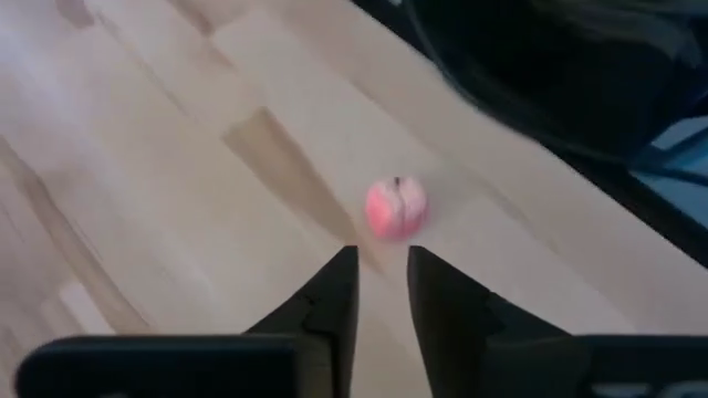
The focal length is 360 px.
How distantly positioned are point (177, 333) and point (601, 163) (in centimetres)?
24.4

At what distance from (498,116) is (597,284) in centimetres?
10.8

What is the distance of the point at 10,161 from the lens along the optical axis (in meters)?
0.192

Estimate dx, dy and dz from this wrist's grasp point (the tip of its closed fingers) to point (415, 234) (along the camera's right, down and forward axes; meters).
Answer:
(0.020, -0.002, 0.077)

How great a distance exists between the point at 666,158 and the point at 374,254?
18.5 centimetres

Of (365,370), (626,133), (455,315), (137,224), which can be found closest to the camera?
(455,315)

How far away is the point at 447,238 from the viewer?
0.187m

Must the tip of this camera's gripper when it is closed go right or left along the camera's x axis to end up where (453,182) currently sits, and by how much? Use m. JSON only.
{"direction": "right", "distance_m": 0.044}

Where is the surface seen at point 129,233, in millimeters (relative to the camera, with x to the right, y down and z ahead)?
(-114, 16, 179)

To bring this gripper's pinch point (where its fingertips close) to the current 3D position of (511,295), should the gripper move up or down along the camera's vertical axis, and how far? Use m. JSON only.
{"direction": "down", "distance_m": 0.027}

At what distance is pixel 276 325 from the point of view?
0.198 feet

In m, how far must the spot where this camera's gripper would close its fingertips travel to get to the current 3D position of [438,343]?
0.036

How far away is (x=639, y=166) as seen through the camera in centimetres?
20.7

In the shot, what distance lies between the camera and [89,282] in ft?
0.553

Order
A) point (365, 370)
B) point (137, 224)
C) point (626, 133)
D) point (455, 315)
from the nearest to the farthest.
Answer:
point (455, 315) < point (365, 370) < point (137, 224) < point (626, 133)

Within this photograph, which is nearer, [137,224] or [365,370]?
[365,370]

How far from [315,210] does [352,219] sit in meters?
0.020

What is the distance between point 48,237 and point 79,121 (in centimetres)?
7.1

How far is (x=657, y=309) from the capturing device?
0.584 feet

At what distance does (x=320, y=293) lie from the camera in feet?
0.240

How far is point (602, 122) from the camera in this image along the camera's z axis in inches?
8.62

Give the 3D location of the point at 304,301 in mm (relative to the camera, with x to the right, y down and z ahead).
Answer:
(-10, 19, 69)

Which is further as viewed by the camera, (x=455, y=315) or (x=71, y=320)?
(x=71, y=320)

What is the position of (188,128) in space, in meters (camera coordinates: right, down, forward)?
(-0.097, -0.043, 0.206)

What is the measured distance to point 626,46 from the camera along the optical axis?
248 mm

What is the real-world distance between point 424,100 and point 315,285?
0.175 metres

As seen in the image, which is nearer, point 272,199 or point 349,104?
point 272,199
